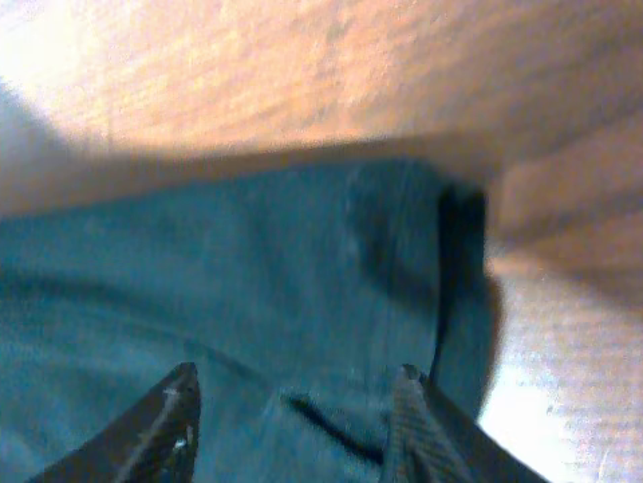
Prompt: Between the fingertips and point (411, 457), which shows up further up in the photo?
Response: the fingertips

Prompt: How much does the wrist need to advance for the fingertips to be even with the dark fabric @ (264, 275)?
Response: 8.7 centimetres

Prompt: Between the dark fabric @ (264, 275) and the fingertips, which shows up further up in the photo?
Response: the dark fabric @ (264, 275)

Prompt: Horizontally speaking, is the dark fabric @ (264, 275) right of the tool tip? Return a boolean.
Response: false

